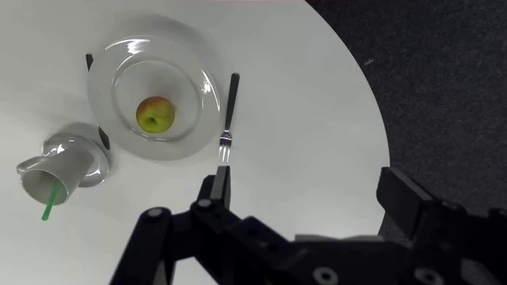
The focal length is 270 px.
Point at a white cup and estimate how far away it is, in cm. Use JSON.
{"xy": [65, 166], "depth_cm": 52.8}
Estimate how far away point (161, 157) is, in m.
0.588
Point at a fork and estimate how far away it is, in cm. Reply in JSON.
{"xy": [226, 137], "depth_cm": 57.5}
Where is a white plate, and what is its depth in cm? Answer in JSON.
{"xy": [145, 66], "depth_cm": 51.4}
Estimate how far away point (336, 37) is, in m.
0.482
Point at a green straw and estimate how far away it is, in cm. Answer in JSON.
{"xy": [55, 191], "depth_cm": 46.8}
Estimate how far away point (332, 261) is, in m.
0.077
